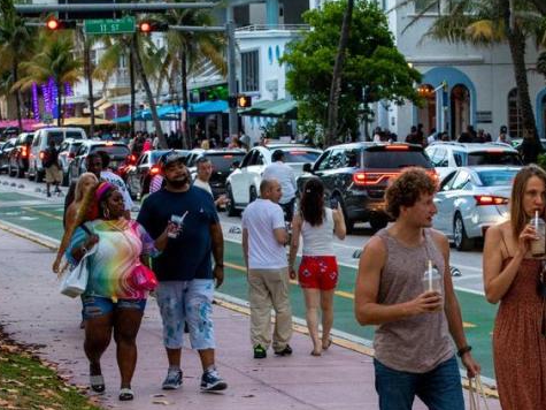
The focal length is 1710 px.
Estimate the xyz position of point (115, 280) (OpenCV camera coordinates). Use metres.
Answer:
(-1.18, 0.57, 12.96)

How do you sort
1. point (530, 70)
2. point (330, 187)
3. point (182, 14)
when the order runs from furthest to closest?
point (182, 14), point (530, 70), point (330, 187)

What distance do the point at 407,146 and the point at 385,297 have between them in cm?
2549

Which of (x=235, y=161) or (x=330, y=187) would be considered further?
(x=235, y=161)

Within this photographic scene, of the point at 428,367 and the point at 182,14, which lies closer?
the point at 428,367

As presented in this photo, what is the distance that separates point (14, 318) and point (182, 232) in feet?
21.5

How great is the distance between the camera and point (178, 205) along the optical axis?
13.5 meters

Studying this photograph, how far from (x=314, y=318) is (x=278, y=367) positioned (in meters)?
0.95

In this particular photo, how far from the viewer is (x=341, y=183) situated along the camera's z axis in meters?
33.4

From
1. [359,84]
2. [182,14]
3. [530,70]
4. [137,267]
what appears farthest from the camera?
[182,14]

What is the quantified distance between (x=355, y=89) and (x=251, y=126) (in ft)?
78.4

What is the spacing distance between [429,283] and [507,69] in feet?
186

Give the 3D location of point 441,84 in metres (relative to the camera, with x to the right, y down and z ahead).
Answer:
(6.09, -4.33, 61.51)

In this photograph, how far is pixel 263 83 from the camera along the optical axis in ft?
241

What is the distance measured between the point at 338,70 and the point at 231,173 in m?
6.99

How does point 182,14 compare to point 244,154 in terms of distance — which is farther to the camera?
point 182,14

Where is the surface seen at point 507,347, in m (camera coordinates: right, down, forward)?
(1.13, 0.68, 8.17)

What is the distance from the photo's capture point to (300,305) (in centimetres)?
2130

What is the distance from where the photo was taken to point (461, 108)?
214ft

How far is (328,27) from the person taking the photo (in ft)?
174

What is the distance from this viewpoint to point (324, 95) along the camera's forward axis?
5408 centimetres

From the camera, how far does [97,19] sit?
4941cm

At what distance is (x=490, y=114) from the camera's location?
2513 inches
